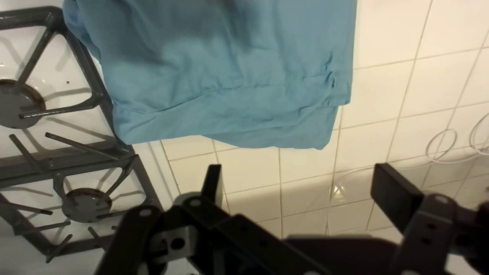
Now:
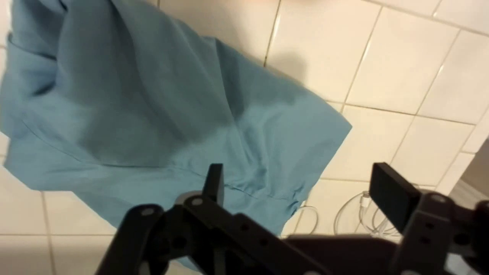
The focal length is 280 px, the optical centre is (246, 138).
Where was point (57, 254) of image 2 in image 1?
[284, 194]
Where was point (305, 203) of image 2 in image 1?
[448, 127]
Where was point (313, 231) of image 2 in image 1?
[453, 146]
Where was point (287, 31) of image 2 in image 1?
[438, 13]
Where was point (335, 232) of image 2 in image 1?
[471, 144]
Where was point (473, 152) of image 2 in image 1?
out of view
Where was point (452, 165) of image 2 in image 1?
out of view
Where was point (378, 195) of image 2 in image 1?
on the gripper
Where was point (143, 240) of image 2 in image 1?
on the gripper
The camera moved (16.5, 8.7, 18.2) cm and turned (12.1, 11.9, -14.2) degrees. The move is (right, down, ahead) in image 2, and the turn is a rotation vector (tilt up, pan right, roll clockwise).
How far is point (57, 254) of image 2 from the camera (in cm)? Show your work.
Match in image 1: (284, 194)
Lens distortion: small
With the camera's turn undone = (284, 194) rotated by (-12.1, -11.9, 14.2) degrees = (203, 260)
Disparity in x = 203 - 57 = 146 px
Pixels from centre = 203 - 246 = -43 px
Depth = (focal length * move right - pixels from centre * move ahead) / disparity = (280 * 16.5 - (-43) * 18.2) / 146 = (4620 - (-782.6)) / 146 = 5402.6 / 146 = 37.0 cm
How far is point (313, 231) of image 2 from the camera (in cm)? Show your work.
Match in image 1: (453, 146)
Lens distortion: small
With the camera's turn undone = (453, 146) rotated by (-12.1, -11.9, 14.2) degrees = (367, 242)
Disparity in x = 367 - 313 = 54 px
Pixels from centre = 367 - 246 = 121 px
Depth = (focal length * move right - pixels from centre * move ahead) / disparity = (280 * 16.5 - 121 * 18.2) / 54 = (4620 - 2202.2) / 54 = 2417.8 / 54 = 44.8 cm
